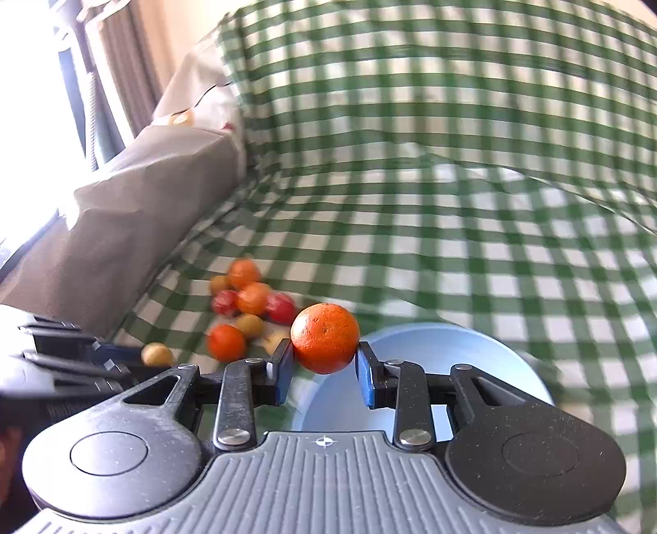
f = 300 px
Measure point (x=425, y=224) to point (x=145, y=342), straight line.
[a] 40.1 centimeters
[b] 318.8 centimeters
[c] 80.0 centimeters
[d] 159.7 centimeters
a

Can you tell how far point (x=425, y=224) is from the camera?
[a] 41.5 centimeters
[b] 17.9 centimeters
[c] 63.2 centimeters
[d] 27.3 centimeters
a

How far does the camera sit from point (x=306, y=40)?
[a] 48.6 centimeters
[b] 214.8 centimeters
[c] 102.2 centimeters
a

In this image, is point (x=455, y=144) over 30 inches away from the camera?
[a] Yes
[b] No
b

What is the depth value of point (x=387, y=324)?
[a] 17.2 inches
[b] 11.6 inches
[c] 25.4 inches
b

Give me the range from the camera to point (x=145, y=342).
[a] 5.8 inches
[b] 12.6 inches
b

